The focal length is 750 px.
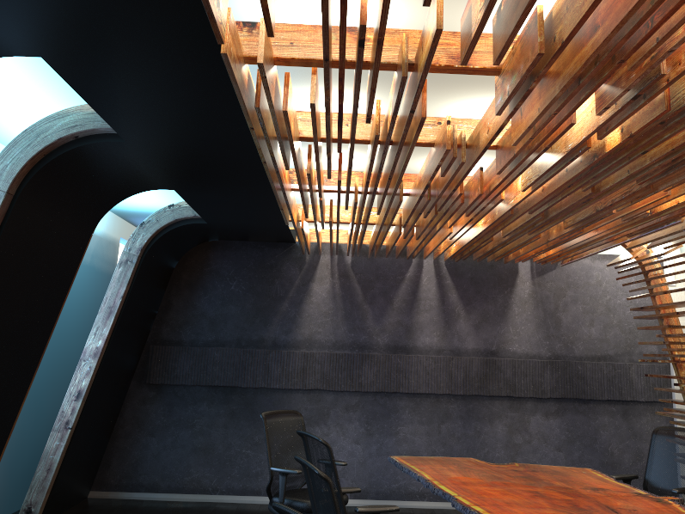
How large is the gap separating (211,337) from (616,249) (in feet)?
21.3

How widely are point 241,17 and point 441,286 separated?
6.11 meters

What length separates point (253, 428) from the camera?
9.48 meters

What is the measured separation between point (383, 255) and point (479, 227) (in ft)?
8.42

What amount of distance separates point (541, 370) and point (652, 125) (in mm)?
6260

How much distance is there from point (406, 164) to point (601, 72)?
1.76 metres

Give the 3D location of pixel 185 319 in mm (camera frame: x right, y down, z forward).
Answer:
(-1947, 753, 9620)

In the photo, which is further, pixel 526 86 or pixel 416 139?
pixel 416 139

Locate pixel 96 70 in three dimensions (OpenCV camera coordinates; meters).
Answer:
(-1.19, -0.90, 3.59)

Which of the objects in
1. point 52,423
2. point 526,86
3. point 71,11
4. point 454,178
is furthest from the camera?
point 52,423

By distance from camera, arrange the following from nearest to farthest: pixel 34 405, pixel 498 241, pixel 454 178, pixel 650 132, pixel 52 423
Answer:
pixel 650 132 < pixel 454 178 < pixel 498 241 < pixel 34 405 < pixel 52 423

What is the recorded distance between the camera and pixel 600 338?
9.65m

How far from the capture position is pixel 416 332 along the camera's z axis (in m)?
9.63

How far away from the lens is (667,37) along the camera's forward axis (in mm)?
2636

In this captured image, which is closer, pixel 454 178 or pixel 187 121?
pixel 187 121

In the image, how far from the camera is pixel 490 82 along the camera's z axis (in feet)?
16.3

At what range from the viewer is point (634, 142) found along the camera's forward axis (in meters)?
4.01

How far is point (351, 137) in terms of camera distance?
13.6 feet

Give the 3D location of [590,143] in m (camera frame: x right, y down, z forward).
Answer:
(1.38, -0.62, 4.11)

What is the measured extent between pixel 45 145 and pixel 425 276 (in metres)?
5.80

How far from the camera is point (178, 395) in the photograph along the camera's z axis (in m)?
9.51

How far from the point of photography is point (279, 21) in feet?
13.6

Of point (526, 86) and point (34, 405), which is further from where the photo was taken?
point (34, 405)
